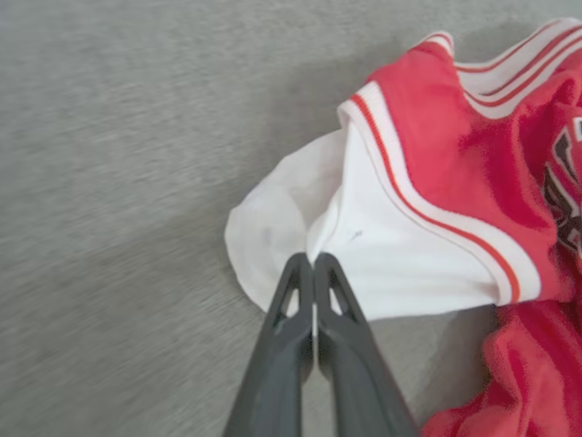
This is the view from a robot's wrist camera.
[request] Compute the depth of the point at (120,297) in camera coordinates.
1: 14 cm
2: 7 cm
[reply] 1
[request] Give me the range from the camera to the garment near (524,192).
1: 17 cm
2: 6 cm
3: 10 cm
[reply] 1
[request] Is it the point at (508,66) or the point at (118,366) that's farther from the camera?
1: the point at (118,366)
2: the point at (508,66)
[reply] 2
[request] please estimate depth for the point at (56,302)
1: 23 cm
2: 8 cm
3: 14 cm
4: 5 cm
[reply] 3
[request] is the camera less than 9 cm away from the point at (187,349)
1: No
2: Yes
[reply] 1
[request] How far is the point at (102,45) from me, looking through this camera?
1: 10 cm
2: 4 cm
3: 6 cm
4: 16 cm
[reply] 4
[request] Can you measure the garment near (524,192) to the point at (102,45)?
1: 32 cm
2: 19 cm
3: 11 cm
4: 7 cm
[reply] 2
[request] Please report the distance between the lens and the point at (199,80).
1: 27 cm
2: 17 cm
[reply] 2
